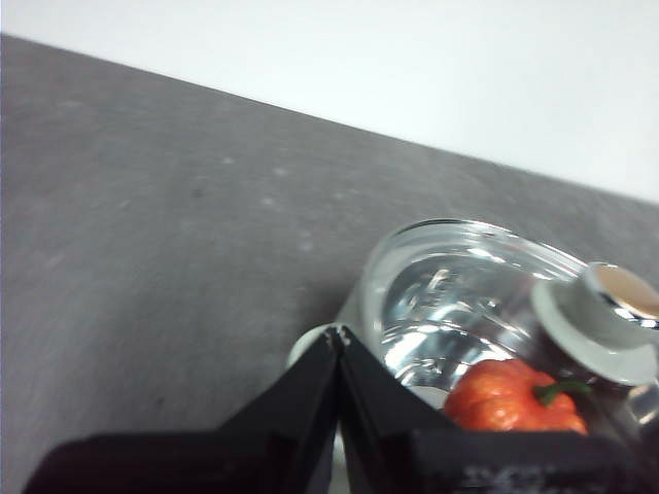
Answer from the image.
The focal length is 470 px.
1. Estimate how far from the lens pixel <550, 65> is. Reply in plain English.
Looks like 0.776 metres.
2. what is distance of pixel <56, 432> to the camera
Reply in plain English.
That's 0.277 metres.
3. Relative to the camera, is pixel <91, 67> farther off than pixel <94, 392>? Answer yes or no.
yes
